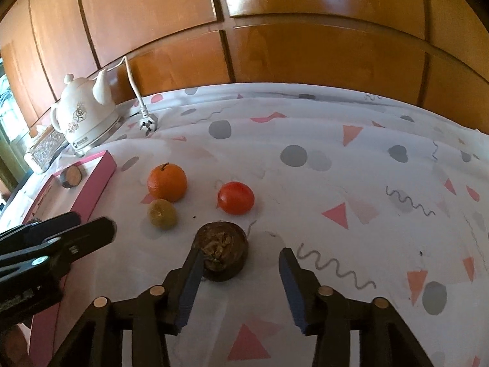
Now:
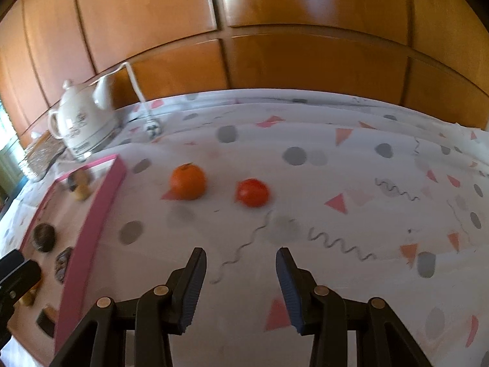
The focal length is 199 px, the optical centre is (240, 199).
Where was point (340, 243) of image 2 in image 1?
[334, 265]
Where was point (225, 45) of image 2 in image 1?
[227, 36]
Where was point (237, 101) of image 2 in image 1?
[239, 95]
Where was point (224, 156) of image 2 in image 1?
[214, 155]
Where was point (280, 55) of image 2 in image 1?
[285, 46]
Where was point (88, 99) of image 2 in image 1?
[88, 94]
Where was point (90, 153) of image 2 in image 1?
[89, 148]
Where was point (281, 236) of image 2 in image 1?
[265, 252]
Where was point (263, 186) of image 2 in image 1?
[247, 191]
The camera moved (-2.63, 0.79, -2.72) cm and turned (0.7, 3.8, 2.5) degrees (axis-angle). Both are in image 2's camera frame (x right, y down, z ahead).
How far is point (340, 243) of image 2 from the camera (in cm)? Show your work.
In image 1: (334, 265)
Lens distortion: too large to triangulate
Depth by eye ≈ 15.6 cm
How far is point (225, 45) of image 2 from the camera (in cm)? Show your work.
In image 1: (227, 36)
Lens distortion: too large to triangulate
Depth by eye ≈ 30.0 cm
